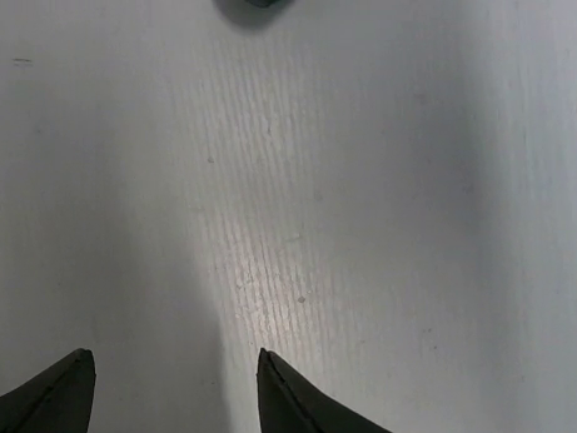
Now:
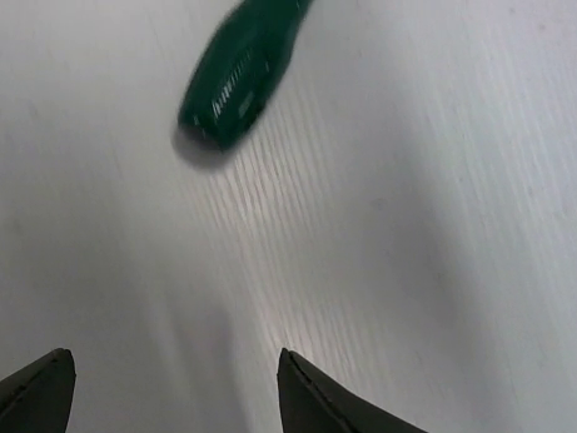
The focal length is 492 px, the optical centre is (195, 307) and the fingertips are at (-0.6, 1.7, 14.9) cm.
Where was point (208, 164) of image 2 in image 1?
[251, 22]
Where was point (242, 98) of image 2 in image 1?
out of view
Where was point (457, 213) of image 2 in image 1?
[500, 122]
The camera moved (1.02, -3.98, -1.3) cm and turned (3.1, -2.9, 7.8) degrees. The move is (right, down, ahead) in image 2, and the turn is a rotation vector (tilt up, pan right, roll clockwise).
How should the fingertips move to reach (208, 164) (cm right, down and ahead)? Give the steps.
Same point in image 1: (251, 22)
Lens distortion: small
Corrected for the turn = (251, 22) rotated by (-3.1, 2.9, -7.8) degrees = (238, 49)
Parallax in y = 49 - 164 = -115 px
Pixels from centre = 49 - 307 = -258 px
Depth = (focal length * move down - pixels from centre * move ahead) / parallax = (492 * (-3.98) - (-258) * (-1.3)) / (-115) = (-1958.16 - 335.4) / (-115) = -2293.56 / (-115) = 19.9 cm
Right of the camera = (x - centre x) * depth / focal length = (208 - 195) * 19.9 / 492 = 0.5 cm
Down from the camera = (y - centre y) * depth / focal length = (164 - 307) * 19.9 / 492 = -5.8 cm
From the fingertips = (right, down, depth) - fingertips = (0.5, -5.8, 19.9) - (-0.6, 1.7, 14.9) = (1.1, -7.5, 5.0) cm
Between the fingers? no
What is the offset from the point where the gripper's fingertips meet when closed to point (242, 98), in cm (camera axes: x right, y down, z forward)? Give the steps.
Same point in image 1: out of view, so can't triangulate
Depth by eye ~ 17.7 cm
Right of the camera = (x - centre x) * depth / focal length = (242 - 195) * 17.7 / 492 = 1.7 cm
Down from the camera = (y - centre y) * depth / focal length = (98 - 307) * 17.7 / 492 = -7.5 cm
From the fingertips = (right, down, depth) - fingertips = (1.7, -7.5, 17.7) - (-0.6, 1.7, 14.9) = (2.3, -9.2, 2.8) cm
Between the fingers? no
